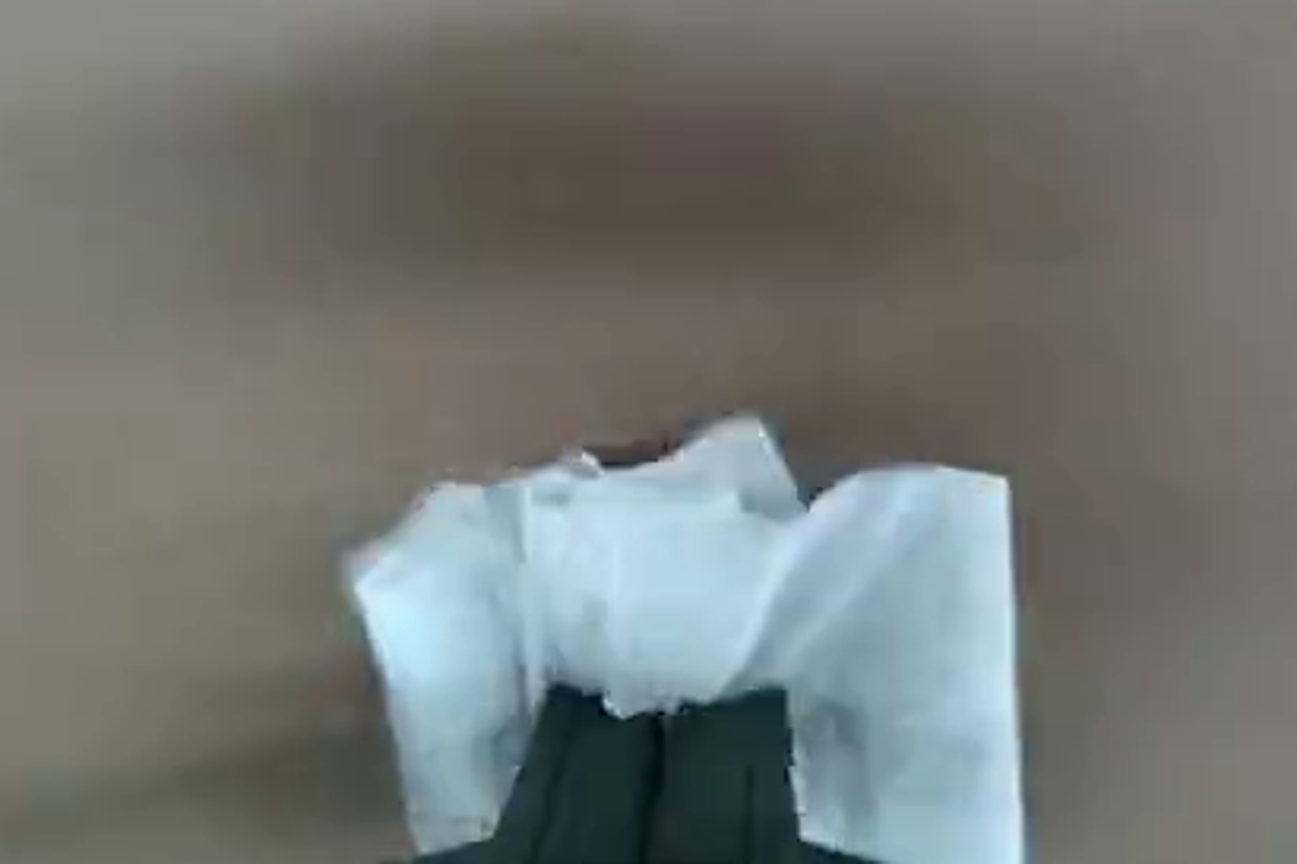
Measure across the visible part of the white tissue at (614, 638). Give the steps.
Real span ≈ 8.8 cm
Endpoints: (357, 599), (1013, 699)
Span in pixels = √((1013 − 357)² + (699 − 599)²) = 664 px
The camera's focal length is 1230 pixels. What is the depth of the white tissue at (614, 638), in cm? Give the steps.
Distance from the camera = focal length × real span / span in pixels = 1230 × 8.8 / 664 = 16.3 cm
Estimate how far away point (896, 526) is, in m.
0.159
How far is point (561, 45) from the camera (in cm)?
13.8
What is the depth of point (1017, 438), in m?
0.158
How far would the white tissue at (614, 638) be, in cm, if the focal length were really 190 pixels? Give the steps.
Distance from the camera = focal length × real span / span in pixels = 190 × 8.8 / 664 = 2.5 cm
